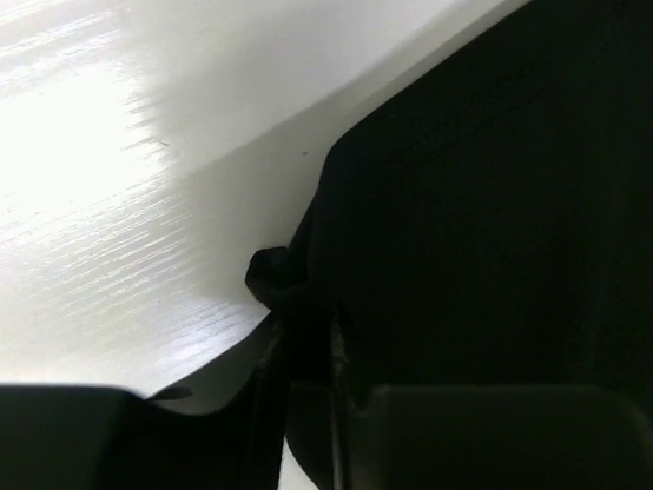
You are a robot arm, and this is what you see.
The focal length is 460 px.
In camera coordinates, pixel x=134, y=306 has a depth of 14.1 cm.
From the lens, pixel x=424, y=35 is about 12.3 cm away.
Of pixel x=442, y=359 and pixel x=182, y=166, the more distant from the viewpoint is pixel x=442, y=359.
